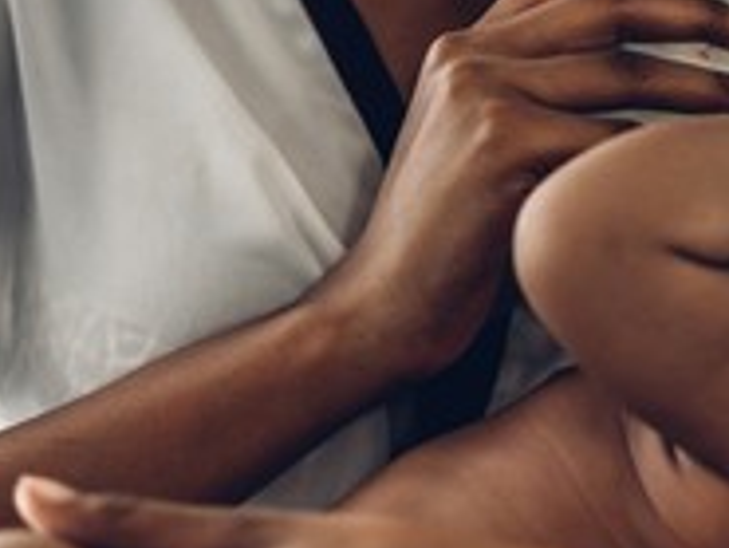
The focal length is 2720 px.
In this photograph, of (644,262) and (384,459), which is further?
(384,459)

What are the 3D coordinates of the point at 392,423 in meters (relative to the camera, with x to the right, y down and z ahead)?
(0.01, 0.06, 1.02)

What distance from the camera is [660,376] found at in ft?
2.77

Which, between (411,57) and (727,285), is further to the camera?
(411,57)

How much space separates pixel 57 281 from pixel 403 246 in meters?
0.18

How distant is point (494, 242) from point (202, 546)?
205 millimetres

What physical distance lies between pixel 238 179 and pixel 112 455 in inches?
4.9

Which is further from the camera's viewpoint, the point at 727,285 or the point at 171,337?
the point at 171,337

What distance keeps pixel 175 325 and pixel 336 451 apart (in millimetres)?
82

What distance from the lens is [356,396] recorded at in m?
0.98

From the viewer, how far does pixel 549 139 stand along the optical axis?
37.3 inches

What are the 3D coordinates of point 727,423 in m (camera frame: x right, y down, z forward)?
(0.11, 0.05, 0.85)

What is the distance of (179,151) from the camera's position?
106 cm

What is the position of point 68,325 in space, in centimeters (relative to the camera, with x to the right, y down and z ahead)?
(-12, 2, 108)

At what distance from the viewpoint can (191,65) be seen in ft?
3.49

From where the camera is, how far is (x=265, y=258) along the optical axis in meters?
1.04

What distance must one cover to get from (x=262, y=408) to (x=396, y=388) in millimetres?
48

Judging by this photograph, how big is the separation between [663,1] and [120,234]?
24 centimetres

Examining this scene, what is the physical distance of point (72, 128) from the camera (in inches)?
42.6

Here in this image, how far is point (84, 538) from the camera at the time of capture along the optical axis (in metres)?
0.79

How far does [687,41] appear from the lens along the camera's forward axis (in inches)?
38.1
